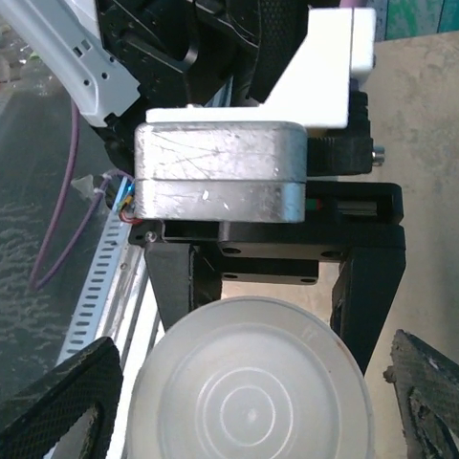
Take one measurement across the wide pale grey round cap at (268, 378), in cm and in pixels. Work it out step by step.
Real size ≈ 5.4 cm
Edge pixels: (138, 378), (362, 378)
Size in pixels = 362 - 138 = 224 px
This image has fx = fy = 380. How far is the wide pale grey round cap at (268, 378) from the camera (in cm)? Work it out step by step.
Distance = focal length × real size / size in pixels = 380 × 5.4 / 224 = 9.2 cm
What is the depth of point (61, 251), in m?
0.509
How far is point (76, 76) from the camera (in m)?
0.342
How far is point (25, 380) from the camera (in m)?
0.424
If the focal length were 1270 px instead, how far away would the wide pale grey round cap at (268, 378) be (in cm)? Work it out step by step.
Distance = focal length × real size / size in pixels = 1270 × 5.4 / 224 = 30.6 cm
